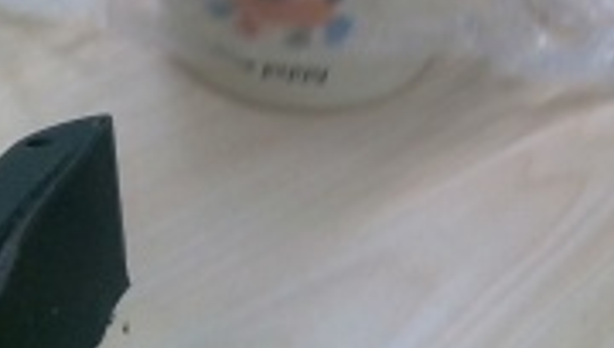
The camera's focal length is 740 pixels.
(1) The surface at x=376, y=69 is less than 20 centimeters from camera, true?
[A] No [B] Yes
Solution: A
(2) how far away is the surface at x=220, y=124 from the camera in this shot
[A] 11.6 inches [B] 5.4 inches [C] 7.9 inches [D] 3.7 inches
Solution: A
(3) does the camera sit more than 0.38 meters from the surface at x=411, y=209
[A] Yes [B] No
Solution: B
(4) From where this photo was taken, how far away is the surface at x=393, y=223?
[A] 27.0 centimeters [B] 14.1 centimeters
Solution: A
